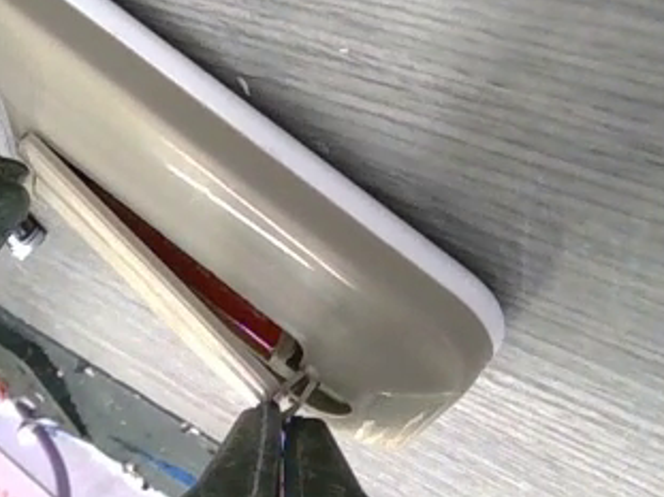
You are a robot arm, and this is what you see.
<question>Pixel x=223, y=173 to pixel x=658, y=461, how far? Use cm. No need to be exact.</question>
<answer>8 centimeters</answer>
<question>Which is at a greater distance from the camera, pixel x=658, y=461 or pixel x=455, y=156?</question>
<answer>Pixel x=658, y=461</answer>
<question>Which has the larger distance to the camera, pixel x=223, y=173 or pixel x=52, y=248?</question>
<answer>Pixel x=52, y=248</answer>
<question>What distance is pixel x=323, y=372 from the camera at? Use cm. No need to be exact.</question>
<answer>14 centimeters</answer>
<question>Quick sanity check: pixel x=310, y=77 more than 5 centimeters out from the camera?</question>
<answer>Yes</answer>
